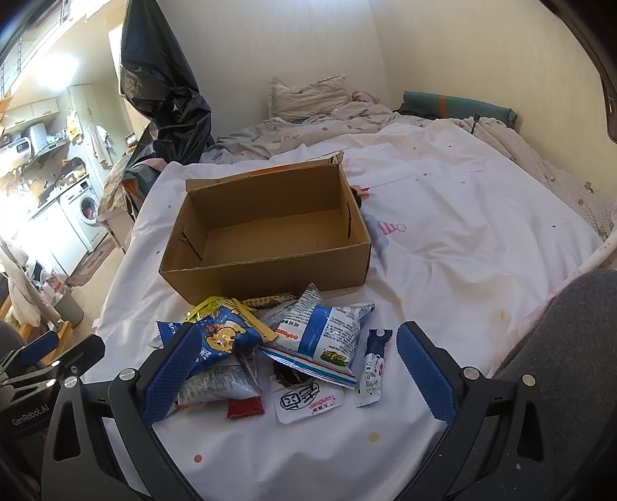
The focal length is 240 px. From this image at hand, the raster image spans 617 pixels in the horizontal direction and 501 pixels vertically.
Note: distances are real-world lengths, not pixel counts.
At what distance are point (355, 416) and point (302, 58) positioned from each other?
6.159 ft

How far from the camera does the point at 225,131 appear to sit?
147.1 centimetres

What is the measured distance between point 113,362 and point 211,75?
5.679 feet

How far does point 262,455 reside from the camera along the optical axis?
0.534 ft

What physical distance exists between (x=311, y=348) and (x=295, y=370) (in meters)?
0.04

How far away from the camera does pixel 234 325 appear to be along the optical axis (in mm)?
224

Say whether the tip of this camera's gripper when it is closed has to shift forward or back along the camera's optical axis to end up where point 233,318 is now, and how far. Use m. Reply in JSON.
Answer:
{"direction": "forward", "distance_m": 0.102}

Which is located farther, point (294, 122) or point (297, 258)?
point (294, 122)

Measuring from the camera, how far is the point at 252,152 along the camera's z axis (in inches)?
38.78

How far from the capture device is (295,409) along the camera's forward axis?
199mm

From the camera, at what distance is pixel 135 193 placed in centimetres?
56.3

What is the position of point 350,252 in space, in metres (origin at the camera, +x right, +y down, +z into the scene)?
(0.058, -0.004, 0.267)

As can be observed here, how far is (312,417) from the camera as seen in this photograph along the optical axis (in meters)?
0.19

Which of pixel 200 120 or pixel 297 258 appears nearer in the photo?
pixel 297 258

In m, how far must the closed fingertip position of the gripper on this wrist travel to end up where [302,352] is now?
0.11

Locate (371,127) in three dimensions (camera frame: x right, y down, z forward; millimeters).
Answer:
(335, -595, 946)

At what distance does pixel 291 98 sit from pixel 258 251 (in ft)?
4.65

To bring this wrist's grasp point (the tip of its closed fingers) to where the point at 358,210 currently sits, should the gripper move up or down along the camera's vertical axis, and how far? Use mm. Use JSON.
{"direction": "up", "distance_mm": 96}

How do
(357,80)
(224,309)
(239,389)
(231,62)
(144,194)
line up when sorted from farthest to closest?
1. (357,80)
2. (231,62)
3. (144,194)
4. (224,309)
5. (239,389)

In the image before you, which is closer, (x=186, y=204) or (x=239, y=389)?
(x=239, y=389)

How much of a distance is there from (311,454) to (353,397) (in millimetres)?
70

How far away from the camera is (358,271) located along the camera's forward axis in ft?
0.97

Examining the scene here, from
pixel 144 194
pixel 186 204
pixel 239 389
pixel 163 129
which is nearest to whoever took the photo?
pixel 239 389

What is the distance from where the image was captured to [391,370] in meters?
0.21

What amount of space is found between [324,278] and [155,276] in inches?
13.96

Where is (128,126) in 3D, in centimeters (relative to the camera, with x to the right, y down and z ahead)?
(-269.5, -204.7, 260.3)

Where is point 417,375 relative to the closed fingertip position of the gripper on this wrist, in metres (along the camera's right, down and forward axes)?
(0.047, 0.011, -0.051)
